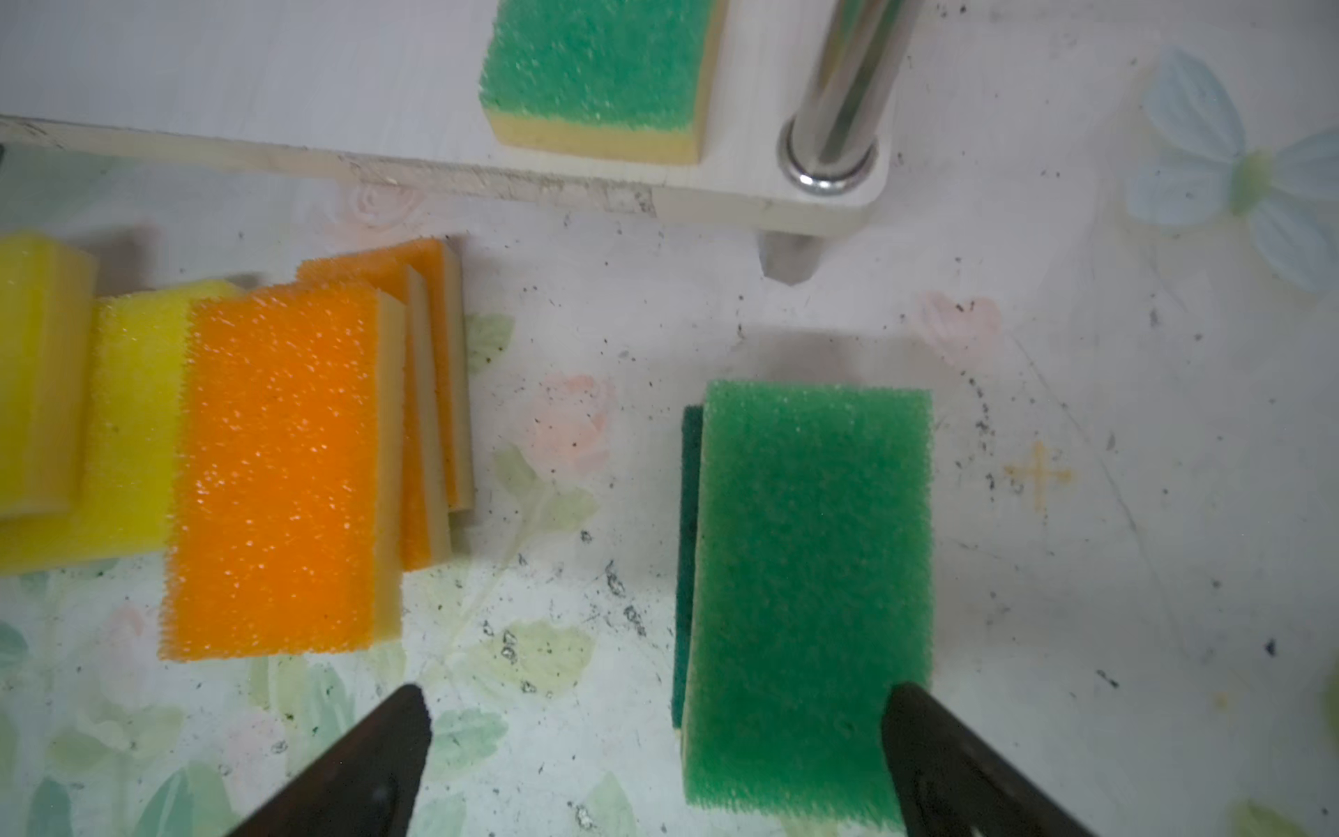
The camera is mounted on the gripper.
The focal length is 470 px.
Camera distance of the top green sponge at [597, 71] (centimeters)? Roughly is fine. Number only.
14

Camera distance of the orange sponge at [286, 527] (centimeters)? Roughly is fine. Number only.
15

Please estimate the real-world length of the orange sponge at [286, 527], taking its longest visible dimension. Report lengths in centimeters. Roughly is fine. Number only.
11

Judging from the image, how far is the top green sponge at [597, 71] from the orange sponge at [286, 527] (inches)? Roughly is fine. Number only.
7

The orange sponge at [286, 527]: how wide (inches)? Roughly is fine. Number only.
3

